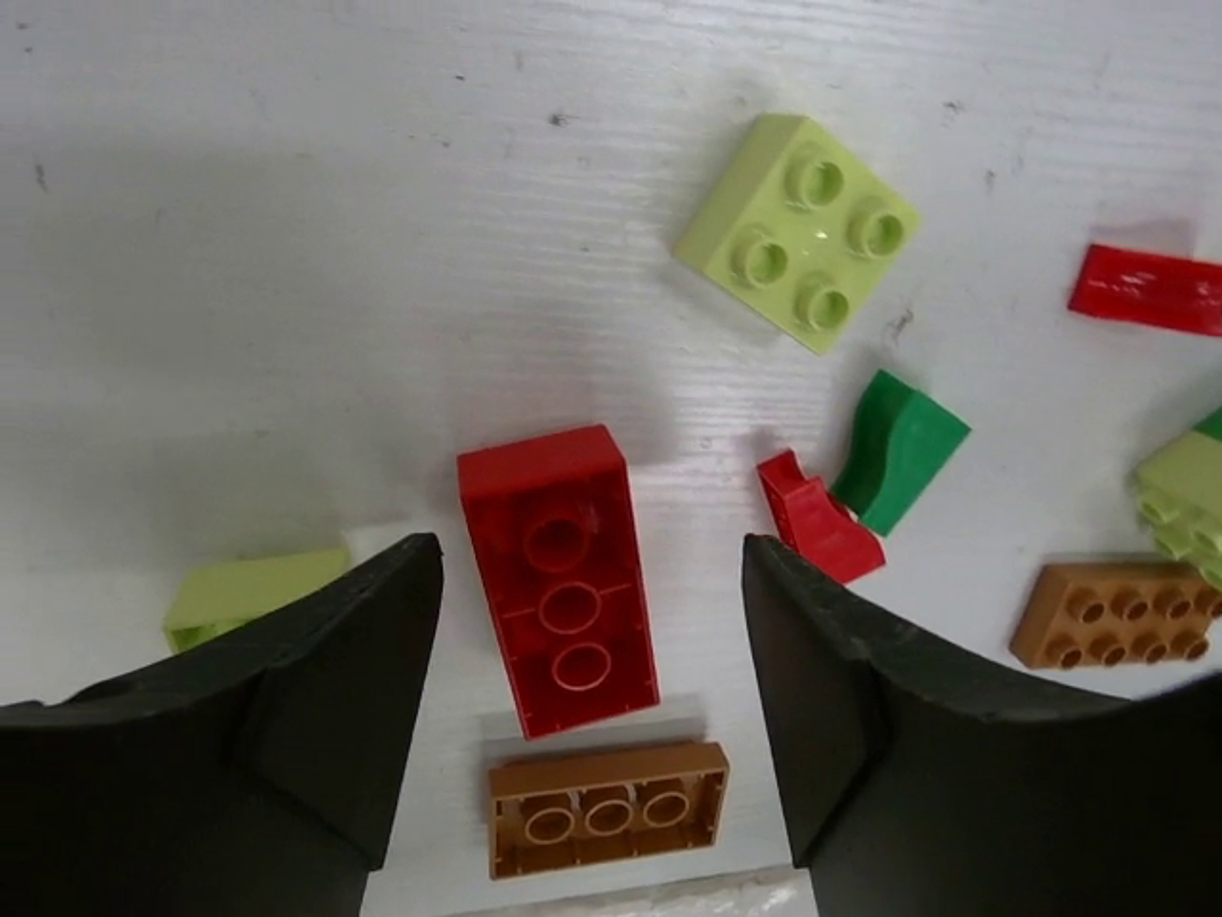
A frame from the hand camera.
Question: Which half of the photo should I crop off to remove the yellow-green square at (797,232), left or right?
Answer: Right.

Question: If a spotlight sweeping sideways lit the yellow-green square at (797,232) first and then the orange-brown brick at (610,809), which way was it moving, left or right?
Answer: Left.

